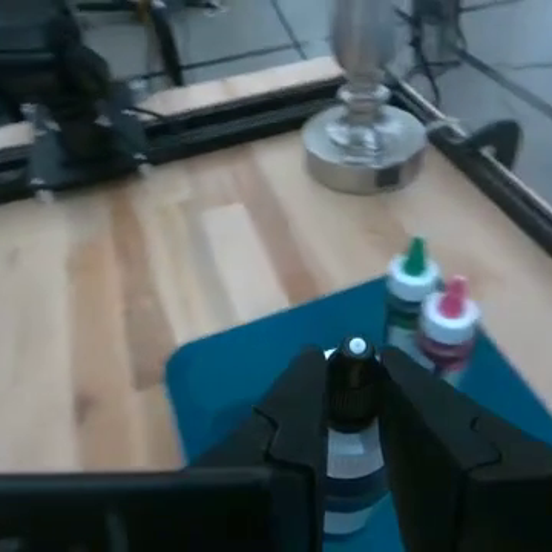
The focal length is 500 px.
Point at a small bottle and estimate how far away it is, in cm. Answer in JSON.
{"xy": [451, 313], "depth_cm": 26.6}
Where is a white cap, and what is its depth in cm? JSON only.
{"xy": [411, 289], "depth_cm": 29.0}
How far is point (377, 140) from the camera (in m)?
0.50
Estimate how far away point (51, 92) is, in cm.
47.4
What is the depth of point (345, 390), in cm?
10.2
